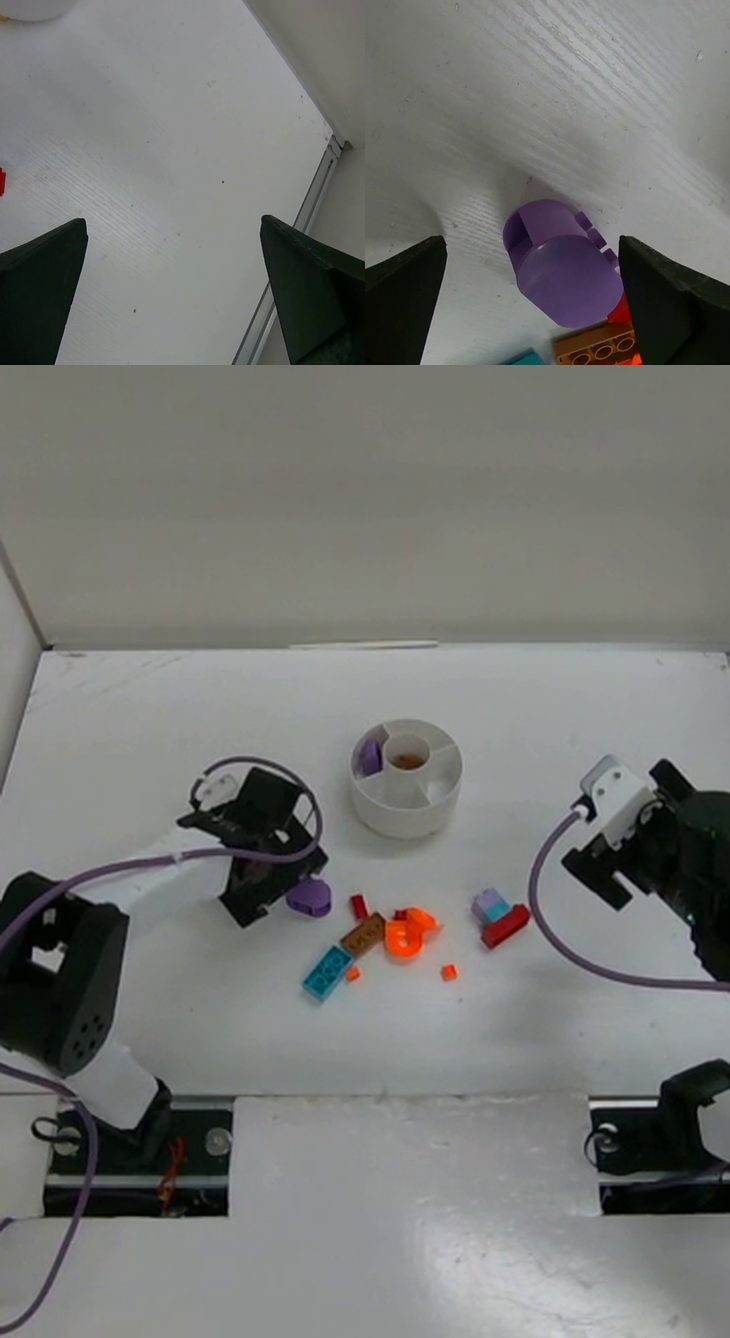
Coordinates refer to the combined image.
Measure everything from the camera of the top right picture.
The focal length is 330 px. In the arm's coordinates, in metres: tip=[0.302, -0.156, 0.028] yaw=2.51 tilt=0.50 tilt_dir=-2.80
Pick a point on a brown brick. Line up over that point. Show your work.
Brown brick: pixel (595, 359)
Going straight down, the gripper lands at: (529, 242)
Gap right in the picture ≈ 0.047 m
Gap up in the picture ≈ -0.114 m
Picture right, in the arm's axes = (cos(yaw), sin(yaw)) = (cos(2.51), sin(2.51)) = (-0.807, 0.590)
Picture up, in the arm's axes = (-sin(yaw), cos(yaw)) = (-0.590, -0.807)
Move = gap right · picture right + gap up · picture up = 0.047 · (-0.807, 0.590) + (-0.114) · (-0.590, -0.807) = (0.029, 0.120) m
Target = tip + move = (0.302, -0.156) + (0.029, 0.120) = (0.331, -0.036) m
Length of the move = √(0.029² + 0.120²) = 0.123 m
Lined up before the move (within 0.02 m)? 0.123 ≥ 0.02, so no
